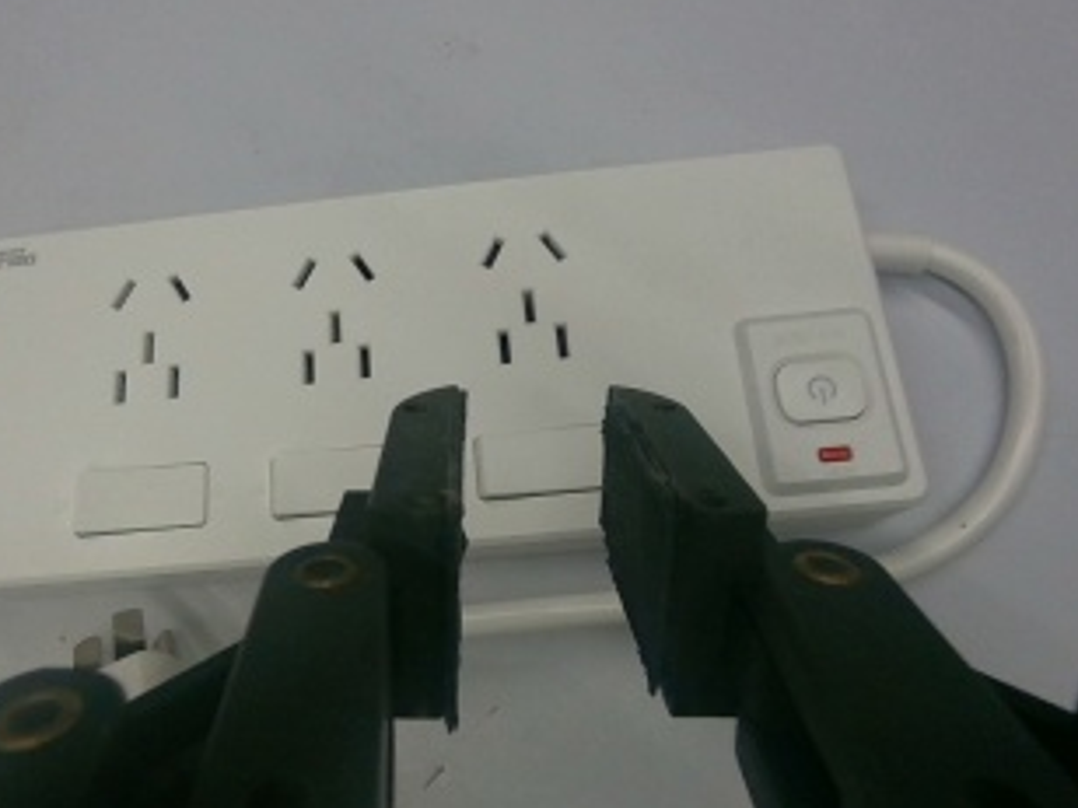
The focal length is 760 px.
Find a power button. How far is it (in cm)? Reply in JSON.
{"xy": [820, 383], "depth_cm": 15.8}
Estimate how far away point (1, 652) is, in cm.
18.4
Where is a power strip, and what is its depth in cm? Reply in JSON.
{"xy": [194, 351], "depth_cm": 17.5}
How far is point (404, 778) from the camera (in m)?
0.17
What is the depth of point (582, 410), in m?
0.16
